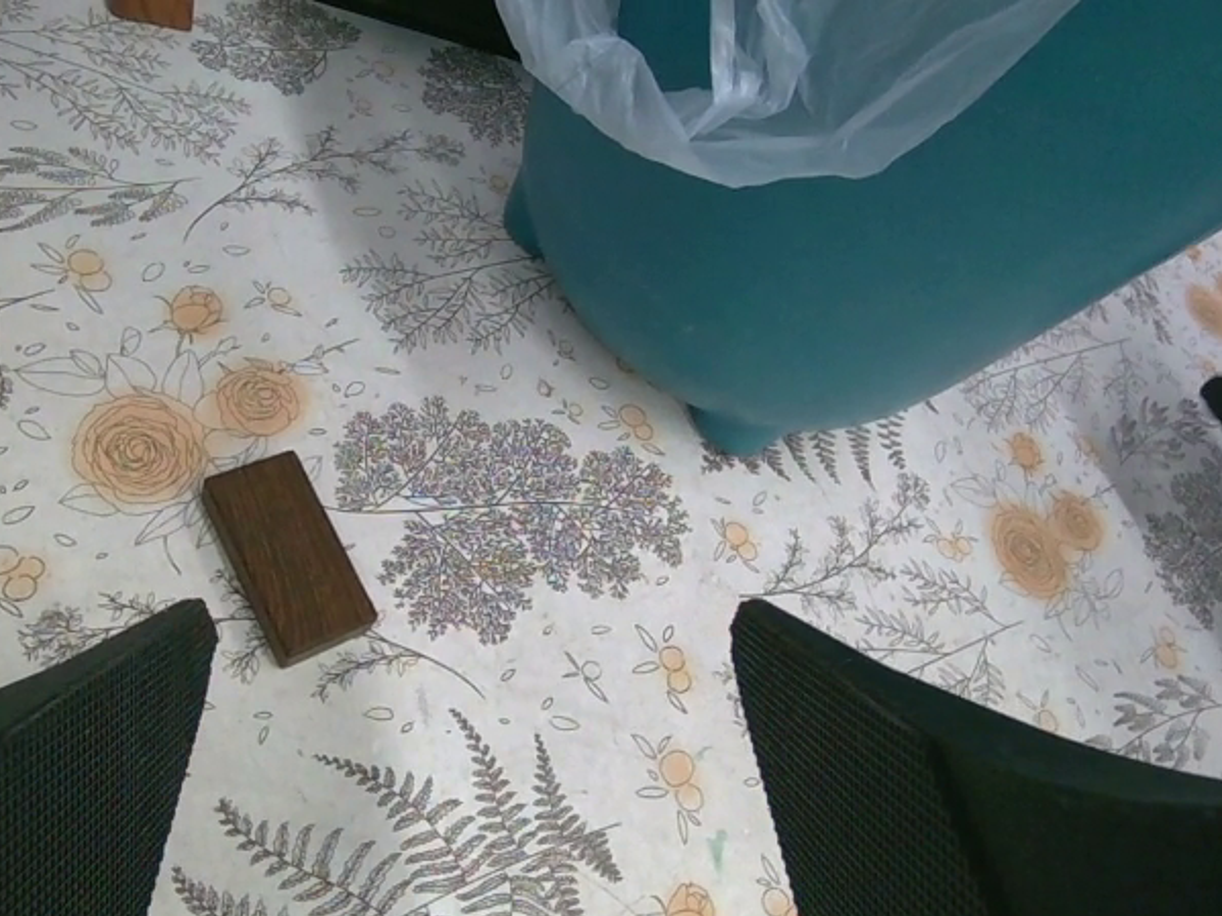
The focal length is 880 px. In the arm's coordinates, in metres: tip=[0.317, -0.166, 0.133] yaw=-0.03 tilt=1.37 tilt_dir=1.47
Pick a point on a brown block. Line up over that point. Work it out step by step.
Brown block: pixel (288, 555)
Where the gripper would land: (339, 752)
Gap right in the picture ~ -0.022 m
Gap up in the picture ~ 0.051 m
Picture right, in the arm's axes = (cos(yaw), sin(yaw)) = (cos(-0.03), sin(-0.03)) = (1.000, -0.030)
Picture up, in the arm's axes = (-sin(yaw), cos(yaw)) = (0.030, 1.000)
Move = gap right * picture right + gap up * picture up = -0.022 * (1.000, -0.030) + 0.051 * (0.030, 1.000) = (-0.020, 0.052) m
Goal = tip + move = (0.317, -0.166) + (-0.020, 0.052) = (0.297, -0.114) m
Distance to move = sqrt((-0.020)**2 + 0.052**2) = 0.056 m
Already lined up (within 0.02 m)? 0.056 >= 0.02, so no
